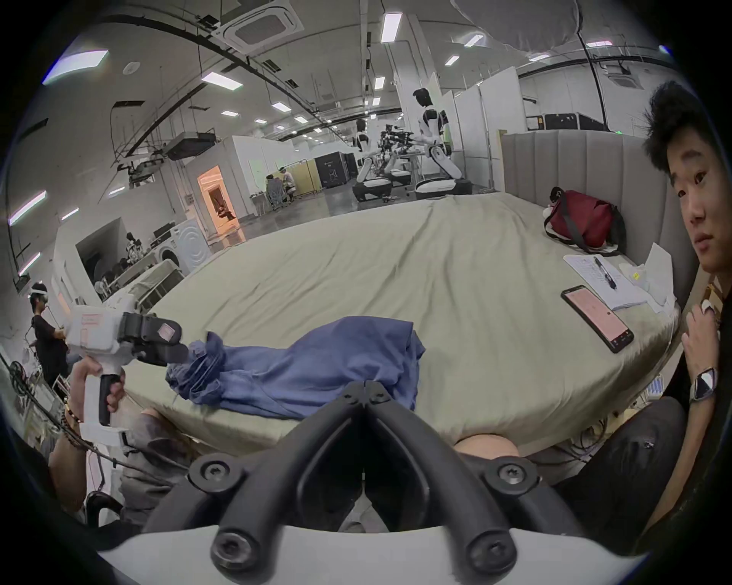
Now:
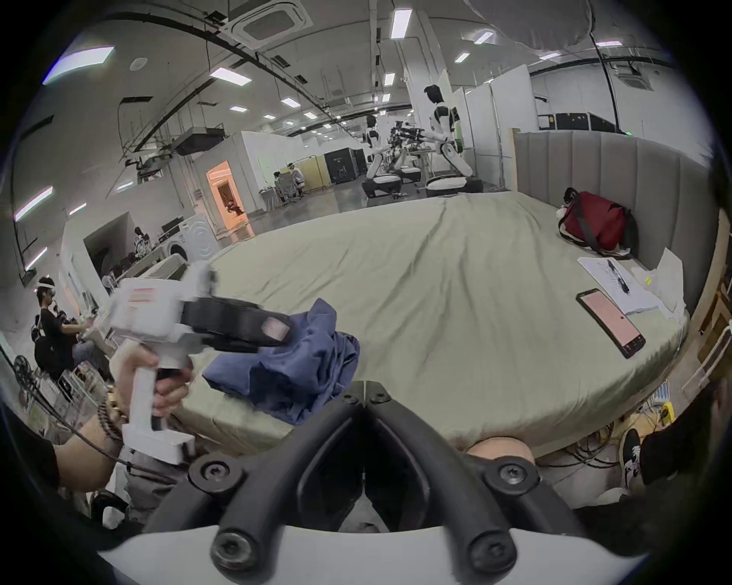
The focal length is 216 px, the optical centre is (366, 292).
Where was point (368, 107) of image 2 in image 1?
[358, 111]
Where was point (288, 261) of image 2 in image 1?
[277, 266]
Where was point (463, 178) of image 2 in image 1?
[452, 181]
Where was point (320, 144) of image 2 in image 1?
[311, 149]
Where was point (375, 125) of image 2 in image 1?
[365, 128]
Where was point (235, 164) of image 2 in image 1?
[226, 169]
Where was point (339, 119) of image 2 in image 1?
[329, 123]
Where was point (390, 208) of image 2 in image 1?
[377, 212]
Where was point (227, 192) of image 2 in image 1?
[218, 197]
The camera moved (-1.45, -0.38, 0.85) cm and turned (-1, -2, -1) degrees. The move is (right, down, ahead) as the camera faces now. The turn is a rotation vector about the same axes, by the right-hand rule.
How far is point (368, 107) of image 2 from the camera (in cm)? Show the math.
In image 1: (358, 111)
Lens distortion: too large to triangulate
Depth by eye ≈ 612.3 cm
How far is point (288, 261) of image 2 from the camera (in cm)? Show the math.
In image 1: (277, 266)
Lens distortion: small
With the camera's turn undone = (277, 266) rotated by (1, 2, 1) degrees = (286, 261)
Shift in x = 286 − 288 = -2 px, too small to triangulate
Depth by eye ≈ 71.0 cm
